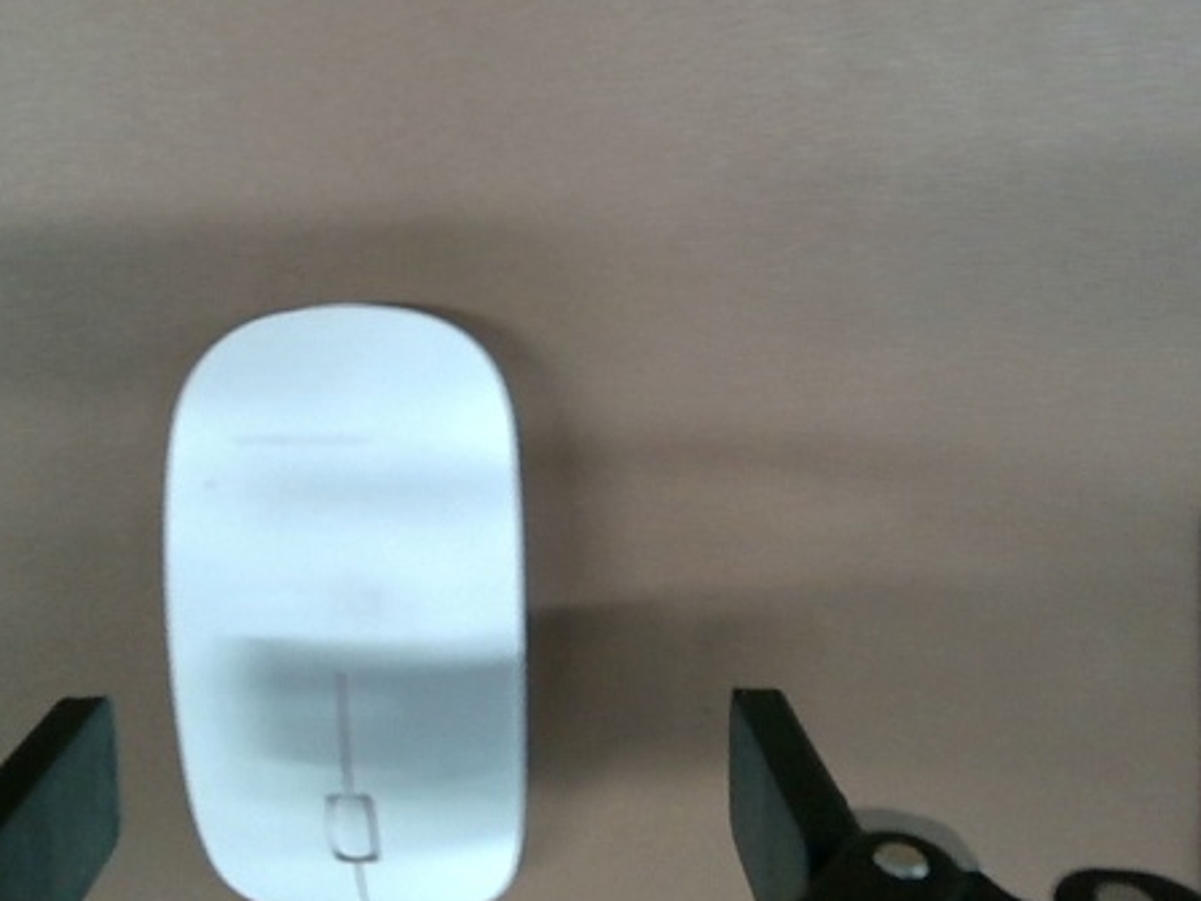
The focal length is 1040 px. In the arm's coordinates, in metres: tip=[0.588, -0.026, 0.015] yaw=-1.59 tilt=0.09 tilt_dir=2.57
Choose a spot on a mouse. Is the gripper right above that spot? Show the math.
Mouse: at (344, 569)
Spot straight below the gripper: (432, 692)
Gap right in the image ≈ -0.014 m
Gap up in the image ≈ 0.021 m
Image right, in the arm's axes = (cos(yaw), sin(yaw)) = (cos(-1.59), sin(-1.59)) = (-0.019, -1.000)
Image up, in the arm's axes = (-sin(yaw), cos(yaw)) = (1.000, -0.019)
Move = gap right × image right + gap up × image up = -0.014 × (-0.019, -1.000) + 0.021 × (1.000, -0.019) = (0.021, 0.014) m
Goal = tip + move = (0.588, -0.026) + (0.021, 0.014) = (0.609, -0.012) m
Length of the move = √(0.021² + 0.014²) = 0.025 m
Lined up (within 0.02 m)? 0.025 ≥ 0.02, so no
